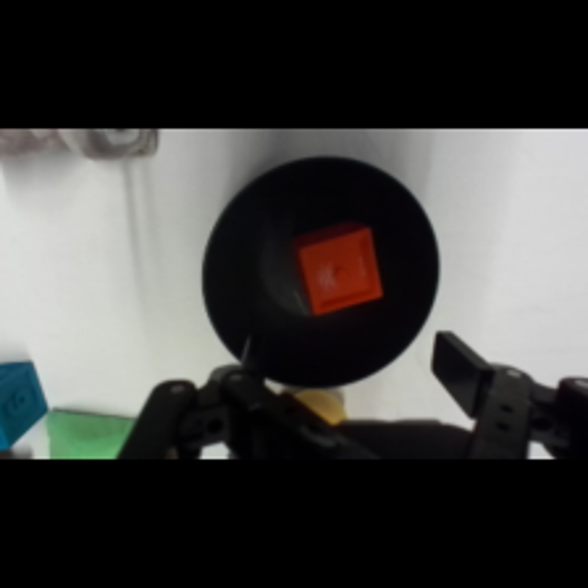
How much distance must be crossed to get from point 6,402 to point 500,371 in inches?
14.22

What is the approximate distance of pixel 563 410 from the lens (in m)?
0.104

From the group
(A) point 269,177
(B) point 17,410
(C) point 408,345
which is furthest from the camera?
(B) point 17,410

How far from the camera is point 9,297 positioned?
28.1 centimetres

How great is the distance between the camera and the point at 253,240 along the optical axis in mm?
266

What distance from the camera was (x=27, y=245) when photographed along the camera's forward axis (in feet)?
0.882

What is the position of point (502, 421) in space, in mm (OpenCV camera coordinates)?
(53, 31, 81)

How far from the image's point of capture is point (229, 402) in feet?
0.337

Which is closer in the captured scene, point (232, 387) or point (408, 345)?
point (232, 387)

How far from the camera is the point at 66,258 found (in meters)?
0.274

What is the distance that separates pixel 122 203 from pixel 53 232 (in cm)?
6.4

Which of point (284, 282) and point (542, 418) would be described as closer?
point (542, 418)

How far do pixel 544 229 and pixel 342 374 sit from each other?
23.3cm

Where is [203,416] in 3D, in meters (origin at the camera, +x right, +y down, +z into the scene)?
(-0.029, 0.037, 0.099)

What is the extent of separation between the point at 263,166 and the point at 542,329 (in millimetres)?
320

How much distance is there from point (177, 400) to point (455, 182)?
285 millimetres

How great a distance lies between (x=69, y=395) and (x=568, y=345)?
0.512 meters

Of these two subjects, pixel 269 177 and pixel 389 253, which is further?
pixel 389 253

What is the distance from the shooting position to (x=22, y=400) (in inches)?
11.27

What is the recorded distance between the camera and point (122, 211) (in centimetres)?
26.6

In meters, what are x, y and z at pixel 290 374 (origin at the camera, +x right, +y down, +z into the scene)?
(-0.004, 0.063, 0.263)

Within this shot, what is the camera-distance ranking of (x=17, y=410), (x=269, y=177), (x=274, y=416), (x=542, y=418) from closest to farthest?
1. (x=274, y=416)
2. (x=542, y=418)
3. (x=269, y=177)
4. (x=17, y=410)

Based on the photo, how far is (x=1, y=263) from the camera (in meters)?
0.272
